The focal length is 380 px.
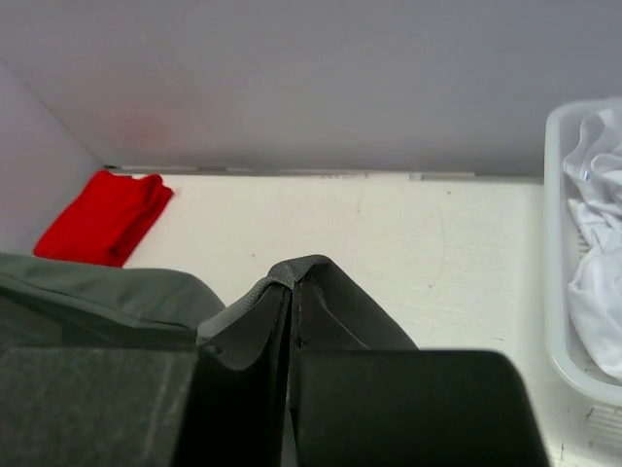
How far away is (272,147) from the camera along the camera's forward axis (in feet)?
2.228

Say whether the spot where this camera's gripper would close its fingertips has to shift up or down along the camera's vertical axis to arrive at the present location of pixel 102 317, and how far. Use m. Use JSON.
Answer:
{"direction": "down", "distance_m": 0.051}

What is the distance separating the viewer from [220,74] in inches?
22.94

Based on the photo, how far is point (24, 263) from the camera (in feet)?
1.154

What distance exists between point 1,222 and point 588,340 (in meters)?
0.970

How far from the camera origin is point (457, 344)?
1.375 feet

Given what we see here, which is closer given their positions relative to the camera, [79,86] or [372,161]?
[372,161]

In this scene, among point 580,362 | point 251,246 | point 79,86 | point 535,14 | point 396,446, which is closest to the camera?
point 396,446

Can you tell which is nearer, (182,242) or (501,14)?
(501,14)

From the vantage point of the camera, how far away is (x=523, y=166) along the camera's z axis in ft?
1.776

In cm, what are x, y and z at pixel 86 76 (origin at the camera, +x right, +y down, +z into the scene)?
(-40.7, -29.5, 68.2)

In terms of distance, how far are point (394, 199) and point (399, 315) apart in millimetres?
191

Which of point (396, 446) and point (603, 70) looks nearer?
point (396, 446)

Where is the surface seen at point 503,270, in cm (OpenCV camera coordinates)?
(23.1, 3.8, 45.5)

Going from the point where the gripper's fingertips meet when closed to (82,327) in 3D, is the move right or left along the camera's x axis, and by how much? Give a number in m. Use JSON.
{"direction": "left", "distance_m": 0.196}

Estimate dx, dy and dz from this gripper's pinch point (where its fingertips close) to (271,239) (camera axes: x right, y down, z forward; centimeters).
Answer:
(-5.6, -1.6, 44.9)

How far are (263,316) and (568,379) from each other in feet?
0.934

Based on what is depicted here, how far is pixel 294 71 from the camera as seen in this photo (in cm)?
53.7

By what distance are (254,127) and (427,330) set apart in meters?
0.432

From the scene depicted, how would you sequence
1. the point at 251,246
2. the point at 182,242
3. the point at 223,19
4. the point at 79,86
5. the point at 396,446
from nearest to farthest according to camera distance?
the point at 396,446 → the point at 223,19 → the point at 251,246 → the point at 182,242 → the point at 79,86

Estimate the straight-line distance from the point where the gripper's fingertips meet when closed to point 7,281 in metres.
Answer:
0.330

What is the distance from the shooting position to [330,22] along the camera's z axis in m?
0.465

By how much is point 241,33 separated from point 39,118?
1.828 ft

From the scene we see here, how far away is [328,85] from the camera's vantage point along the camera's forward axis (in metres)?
0.537

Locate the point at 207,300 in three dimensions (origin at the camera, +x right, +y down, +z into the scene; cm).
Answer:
(-8.9, 5.2, 32.5)

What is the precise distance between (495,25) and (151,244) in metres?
0.606

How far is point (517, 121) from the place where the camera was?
489 mm
